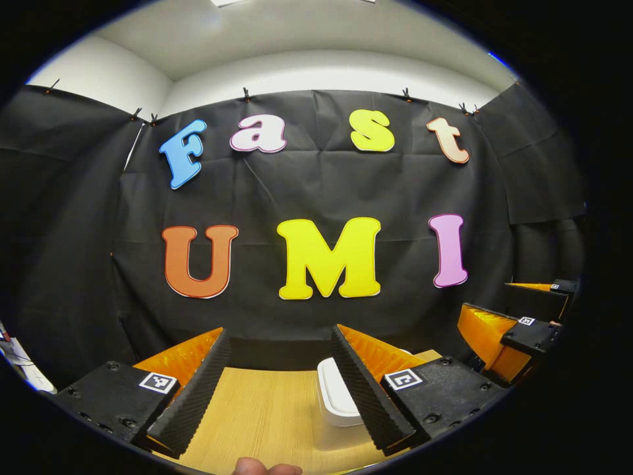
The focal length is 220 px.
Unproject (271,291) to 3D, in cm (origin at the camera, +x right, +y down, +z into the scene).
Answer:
(-13.8, 19.5, 63.2)

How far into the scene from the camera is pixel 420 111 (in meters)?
0.763

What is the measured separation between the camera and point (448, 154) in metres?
0.705

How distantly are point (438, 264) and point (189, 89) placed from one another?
1536mm

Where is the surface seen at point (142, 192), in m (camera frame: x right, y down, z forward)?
(-0.667, -0.207, 0.597)

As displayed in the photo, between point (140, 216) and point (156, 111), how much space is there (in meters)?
0.781

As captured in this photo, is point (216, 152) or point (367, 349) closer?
point (367, 349)

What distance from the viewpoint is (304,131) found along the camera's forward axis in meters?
0.717

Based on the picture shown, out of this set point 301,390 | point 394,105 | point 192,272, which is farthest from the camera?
point 394,105

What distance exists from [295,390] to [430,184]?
0.925 metres

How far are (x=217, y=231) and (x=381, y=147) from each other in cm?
69.5

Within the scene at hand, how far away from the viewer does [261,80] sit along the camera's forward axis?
766mm

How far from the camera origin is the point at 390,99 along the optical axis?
76.9 centimetres

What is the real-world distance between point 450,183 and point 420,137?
0.254 meters

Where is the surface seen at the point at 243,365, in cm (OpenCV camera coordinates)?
(-24.0, 53.0, 60.2)

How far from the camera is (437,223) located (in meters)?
0.669

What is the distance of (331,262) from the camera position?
0.657 meters

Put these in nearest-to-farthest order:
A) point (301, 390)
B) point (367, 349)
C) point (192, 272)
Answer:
point (367, 349)
point (301, 390)
point (192, 272)

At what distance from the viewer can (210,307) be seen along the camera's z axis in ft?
1.970

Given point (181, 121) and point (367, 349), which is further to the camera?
point (181, 121)

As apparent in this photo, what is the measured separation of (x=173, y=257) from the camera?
0.601 meters

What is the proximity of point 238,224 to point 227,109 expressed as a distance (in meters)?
0.587

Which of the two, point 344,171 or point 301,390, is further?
point 344,171
